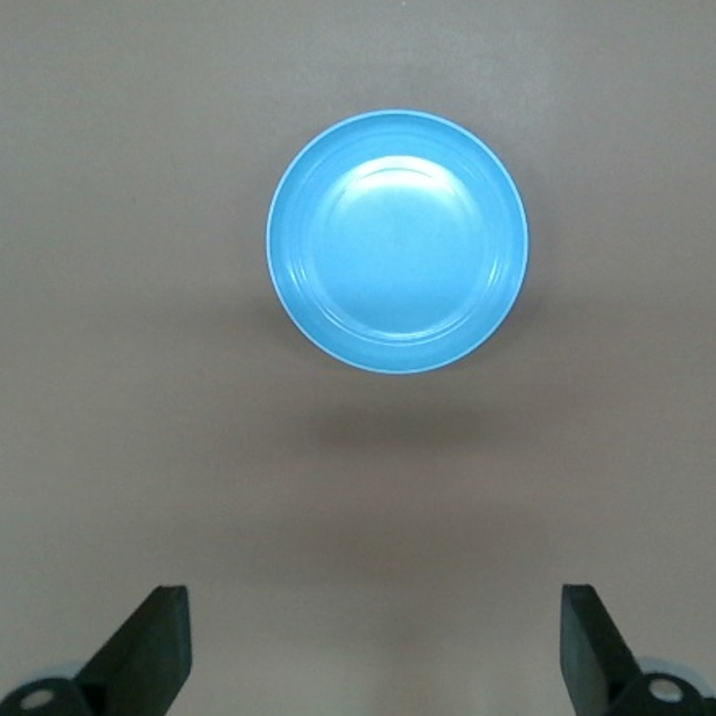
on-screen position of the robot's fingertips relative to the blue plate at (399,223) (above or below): below
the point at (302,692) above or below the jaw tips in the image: below
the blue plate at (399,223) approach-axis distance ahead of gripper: 0.341 m
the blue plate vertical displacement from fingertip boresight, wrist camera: 0.139 m up
